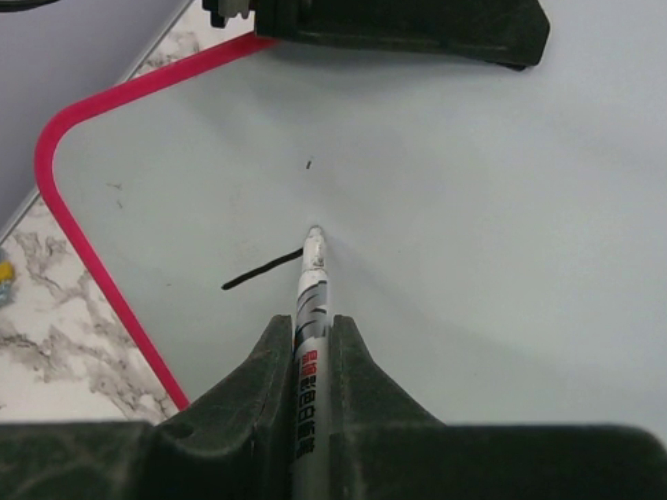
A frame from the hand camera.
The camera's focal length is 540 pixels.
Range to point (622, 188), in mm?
~184 mm

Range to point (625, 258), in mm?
~195 mm

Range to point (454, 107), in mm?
~171 mm

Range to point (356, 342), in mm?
~120 mm

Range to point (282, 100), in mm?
~168 mm

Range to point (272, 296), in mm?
~195 mm

